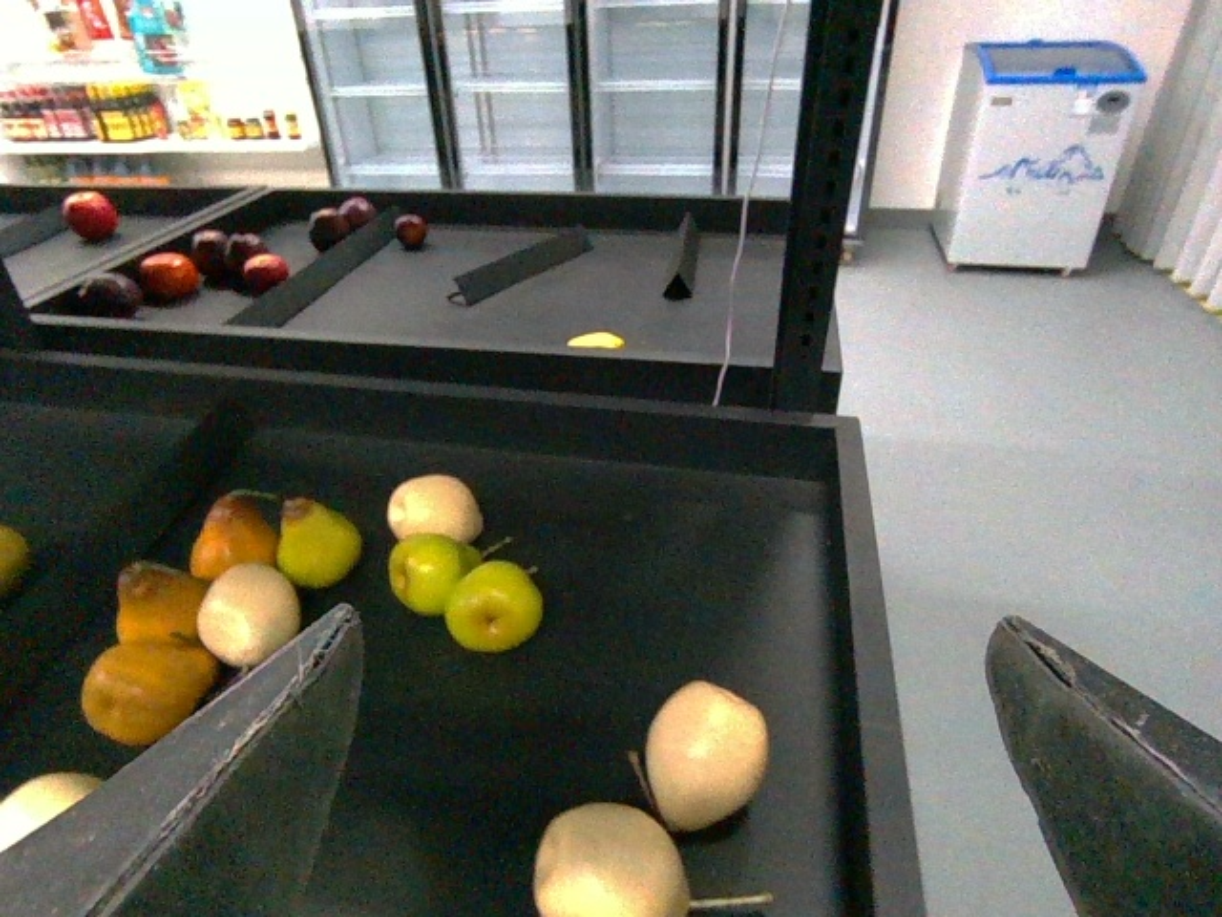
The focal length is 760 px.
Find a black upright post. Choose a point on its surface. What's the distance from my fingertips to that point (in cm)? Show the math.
Where the fingertips would meet: pixel (671, 638), depth ≈ 10.0 cm
Black upright post: pixel (810, 191), depth ≈ 72.9 cm
Ahead = object depth - fingertip depth = 72.9 - 10.0 = 62.9 cm
Right of the fingertips ≈ 18.4 cm
Down from the fingertips ≈ -28.8 cm
Straight-line distance = sqrt(ahead^2 + right^2 + down^2) = sqrt(62.9^2 + 18.4^2 + (-28.8)^2) = 71.6 cm
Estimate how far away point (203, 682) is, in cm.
58.8
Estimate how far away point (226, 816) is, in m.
0.07
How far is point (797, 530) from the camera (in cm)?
77.6
